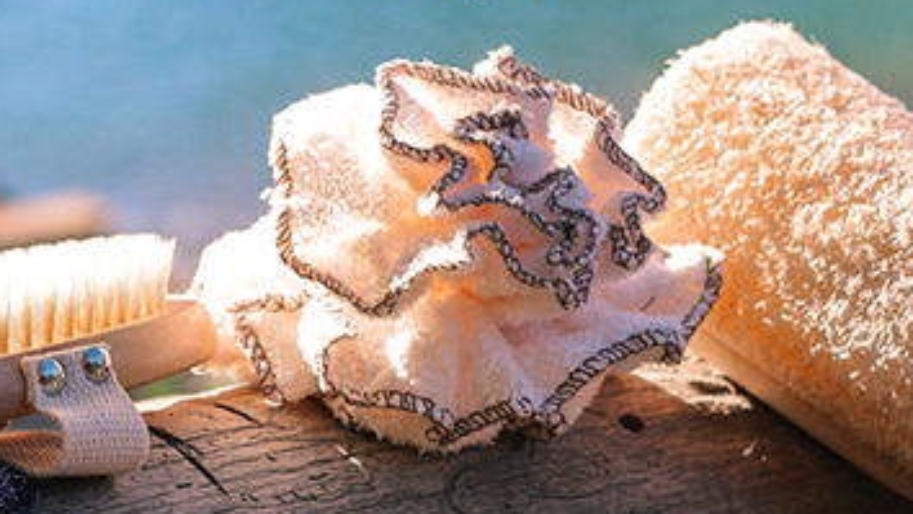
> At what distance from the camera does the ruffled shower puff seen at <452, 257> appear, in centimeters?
Looks like 57.1 cm.
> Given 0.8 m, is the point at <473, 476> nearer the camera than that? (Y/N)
Y
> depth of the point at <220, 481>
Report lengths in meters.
Maybe 0.582 m.
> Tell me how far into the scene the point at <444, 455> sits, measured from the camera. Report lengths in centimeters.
60.3 cm or so.
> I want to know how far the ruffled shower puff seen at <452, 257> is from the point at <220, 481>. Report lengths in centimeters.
They're about 8.0 cm apart.
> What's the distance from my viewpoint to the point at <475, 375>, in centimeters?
It's 58.8 cm away.
